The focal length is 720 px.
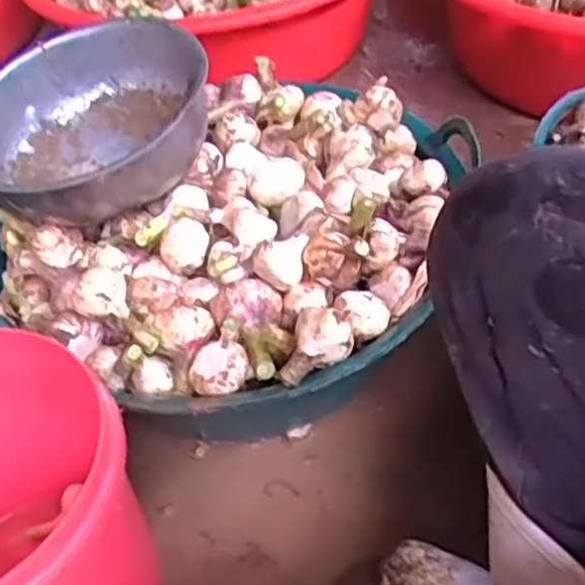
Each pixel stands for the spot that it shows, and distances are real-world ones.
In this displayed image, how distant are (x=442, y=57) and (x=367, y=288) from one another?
688 mm

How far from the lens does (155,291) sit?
678mm

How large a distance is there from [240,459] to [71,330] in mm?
237

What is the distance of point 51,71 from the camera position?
2.679ft

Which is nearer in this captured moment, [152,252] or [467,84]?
[152,252]

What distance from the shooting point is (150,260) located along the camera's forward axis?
0.732 m

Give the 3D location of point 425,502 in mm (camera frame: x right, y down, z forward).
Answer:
(140, 219, 745)

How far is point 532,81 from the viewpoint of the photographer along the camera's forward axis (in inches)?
42.47

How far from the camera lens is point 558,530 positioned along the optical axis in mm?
393

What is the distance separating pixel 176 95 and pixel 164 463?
412 mm

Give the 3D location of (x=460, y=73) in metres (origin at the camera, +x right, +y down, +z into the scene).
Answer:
(0.288, -0.374, 1.236)

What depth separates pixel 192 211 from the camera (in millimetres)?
727

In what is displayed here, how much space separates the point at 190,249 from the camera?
2.356 feet

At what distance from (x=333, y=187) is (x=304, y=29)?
0.470 meters

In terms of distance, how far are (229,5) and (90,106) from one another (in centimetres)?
37.4

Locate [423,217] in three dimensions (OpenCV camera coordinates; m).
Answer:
(0.133, -0.076, 0.728)

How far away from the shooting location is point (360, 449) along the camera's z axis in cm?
77.3

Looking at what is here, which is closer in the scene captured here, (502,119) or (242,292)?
(242,292)

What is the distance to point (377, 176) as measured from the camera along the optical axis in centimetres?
81.5

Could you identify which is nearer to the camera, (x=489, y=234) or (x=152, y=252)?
(x=489, y=234)

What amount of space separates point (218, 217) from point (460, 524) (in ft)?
1.316

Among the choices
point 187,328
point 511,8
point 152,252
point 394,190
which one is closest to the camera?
point 187,328

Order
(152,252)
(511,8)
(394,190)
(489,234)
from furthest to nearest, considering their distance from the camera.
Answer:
(511,8), (394,190), (152,252), (489,234)
